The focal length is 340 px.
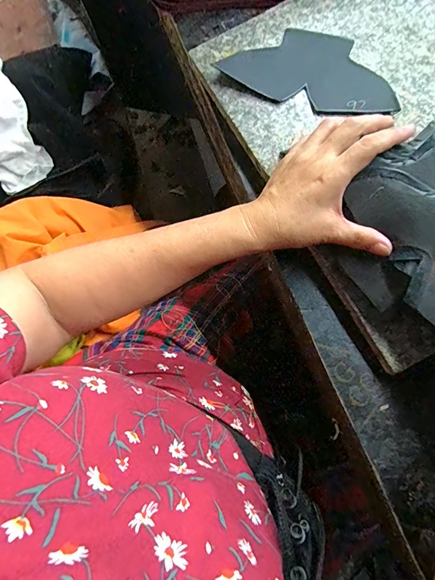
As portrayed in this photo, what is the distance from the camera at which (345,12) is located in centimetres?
38.7

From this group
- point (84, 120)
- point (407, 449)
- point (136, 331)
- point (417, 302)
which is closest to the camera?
point (417, 302)

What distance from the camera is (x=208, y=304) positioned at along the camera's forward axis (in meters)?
0.54

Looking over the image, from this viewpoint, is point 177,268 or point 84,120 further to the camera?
point 84,120

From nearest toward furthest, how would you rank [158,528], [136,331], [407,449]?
[158,528], [407,449], [136,331]

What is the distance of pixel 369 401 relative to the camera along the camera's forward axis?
1.069 feet

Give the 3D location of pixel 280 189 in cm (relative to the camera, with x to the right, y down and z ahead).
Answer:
(5.6, -8.9, 30.5)

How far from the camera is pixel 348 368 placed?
1.093ft

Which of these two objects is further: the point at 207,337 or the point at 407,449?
the point at 207,337

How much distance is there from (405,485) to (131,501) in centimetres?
25.1

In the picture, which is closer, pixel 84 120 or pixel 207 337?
pixel 207 337

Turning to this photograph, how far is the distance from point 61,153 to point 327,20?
0.51 metres

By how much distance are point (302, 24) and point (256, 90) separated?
0.10 meters

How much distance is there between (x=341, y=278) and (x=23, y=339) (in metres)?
0.28

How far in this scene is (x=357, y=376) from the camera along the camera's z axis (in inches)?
13.02

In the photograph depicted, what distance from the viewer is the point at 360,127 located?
288mm

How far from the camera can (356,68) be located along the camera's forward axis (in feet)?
1.22

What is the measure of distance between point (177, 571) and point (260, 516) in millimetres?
101

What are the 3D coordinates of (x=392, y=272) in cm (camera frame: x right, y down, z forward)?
(15.2, -1.5, 29.7)

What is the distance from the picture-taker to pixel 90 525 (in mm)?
178

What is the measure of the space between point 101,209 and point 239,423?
404mm

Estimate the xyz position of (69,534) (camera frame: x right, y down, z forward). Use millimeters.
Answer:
(-73, 120, 169)

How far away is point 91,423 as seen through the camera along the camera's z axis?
0.754ft
